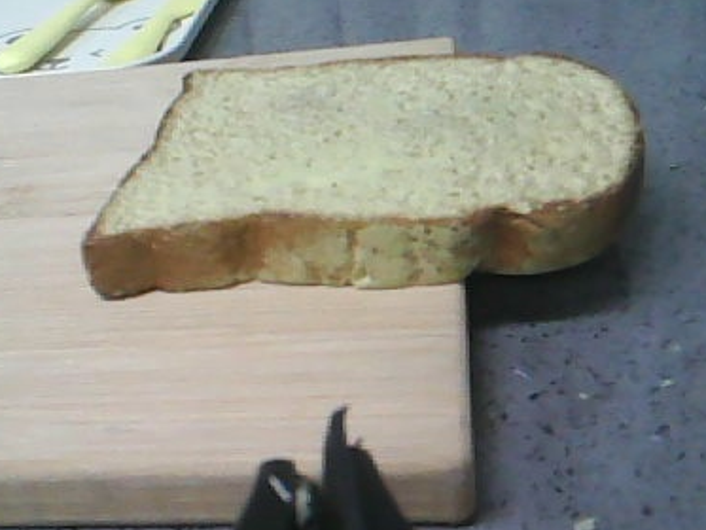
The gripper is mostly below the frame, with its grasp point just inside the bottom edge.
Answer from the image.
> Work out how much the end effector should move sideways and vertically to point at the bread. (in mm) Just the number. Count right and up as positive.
(18, 8)
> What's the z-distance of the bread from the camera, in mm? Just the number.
254
